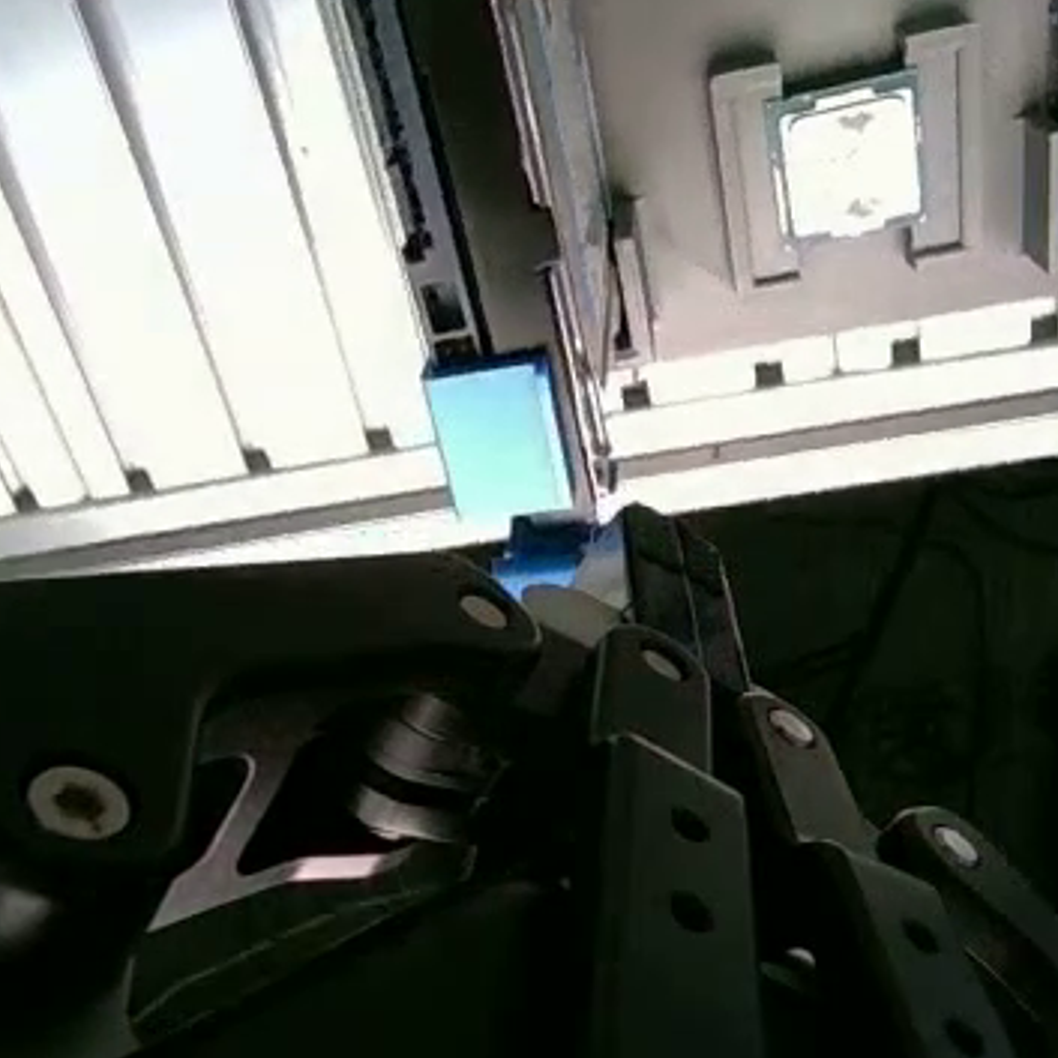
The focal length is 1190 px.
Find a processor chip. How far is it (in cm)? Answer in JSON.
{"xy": [846, 142], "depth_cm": 29.4}
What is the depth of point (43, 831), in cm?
6.9
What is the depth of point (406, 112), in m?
0.170
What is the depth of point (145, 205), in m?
0.327
